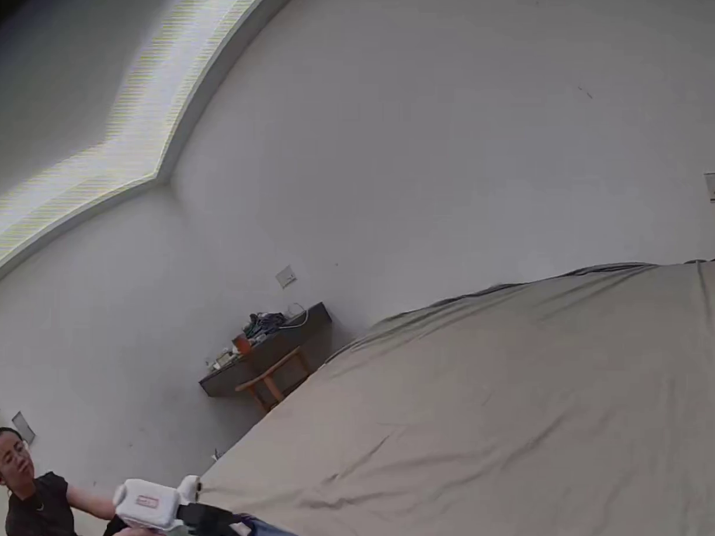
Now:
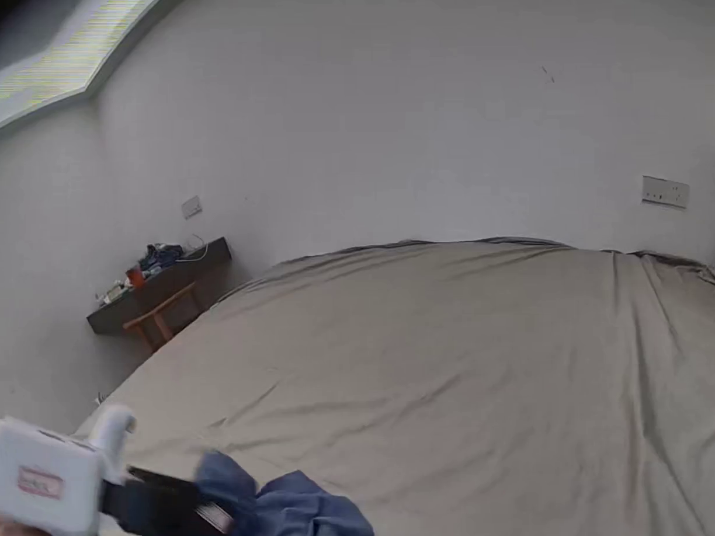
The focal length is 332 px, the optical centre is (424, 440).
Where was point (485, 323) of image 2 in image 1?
[583, 360]
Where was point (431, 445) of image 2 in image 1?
[536, 493]
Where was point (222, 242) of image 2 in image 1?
[321, 307]
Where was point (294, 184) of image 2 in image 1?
[378, 245]
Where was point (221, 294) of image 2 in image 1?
[327, 356]
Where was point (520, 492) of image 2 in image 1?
out of view
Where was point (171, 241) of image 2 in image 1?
[272, 309]
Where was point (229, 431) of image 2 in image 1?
[342, 486]
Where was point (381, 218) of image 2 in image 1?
[467, 267]
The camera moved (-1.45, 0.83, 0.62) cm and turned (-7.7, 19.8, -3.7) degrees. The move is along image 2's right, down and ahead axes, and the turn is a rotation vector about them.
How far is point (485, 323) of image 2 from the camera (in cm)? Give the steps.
Same point in image 1: (583, 360)
Lens distortion: too large to triangulate
Depth by eye ~ 62.7 cm
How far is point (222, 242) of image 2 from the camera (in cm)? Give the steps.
Same point in image 1: (321, 307)
Lens distortion: too large to triangulate
Depth by eye ~ 133.8 cm
